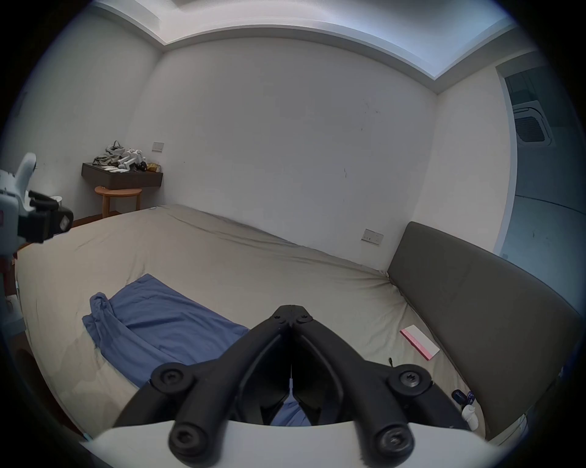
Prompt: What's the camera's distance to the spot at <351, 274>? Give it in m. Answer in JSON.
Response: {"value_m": 1.11}

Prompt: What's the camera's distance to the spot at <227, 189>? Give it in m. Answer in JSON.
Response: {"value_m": 1.31}

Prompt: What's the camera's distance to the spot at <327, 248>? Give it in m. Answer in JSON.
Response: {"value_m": 1.37}

